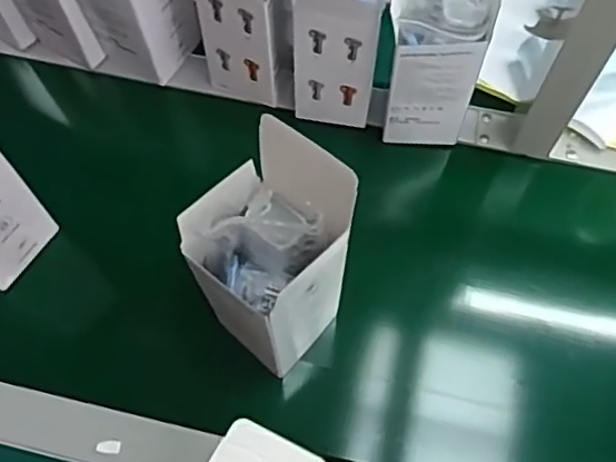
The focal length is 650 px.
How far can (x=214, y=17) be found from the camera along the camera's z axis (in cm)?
54.4

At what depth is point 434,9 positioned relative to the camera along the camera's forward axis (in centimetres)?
49.2

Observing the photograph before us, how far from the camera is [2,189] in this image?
1.648 ft

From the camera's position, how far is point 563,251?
81.8 centimetres

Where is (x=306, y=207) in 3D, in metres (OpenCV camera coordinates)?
(-0.001, -0.016, 0.409)

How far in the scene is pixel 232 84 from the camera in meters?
0.631

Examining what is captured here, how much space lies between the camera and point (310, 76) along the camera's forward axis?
1.860 feet

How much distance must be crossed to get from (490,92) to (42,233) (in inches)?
17.31

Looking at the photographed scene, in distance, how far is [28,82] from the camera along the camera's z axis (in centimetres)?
79.6

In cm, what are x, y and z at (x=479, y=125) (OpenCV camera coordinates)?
(17.1, -10.6, 63.6)

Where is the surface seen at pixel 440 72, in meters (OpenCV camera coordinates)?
(0.108, -0.129, 0.516)

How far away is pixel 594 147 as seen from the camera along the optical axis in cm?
62.2

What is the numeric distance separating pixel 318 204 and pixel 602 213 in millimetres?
492

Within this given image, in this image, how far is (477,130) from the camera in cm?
62.8
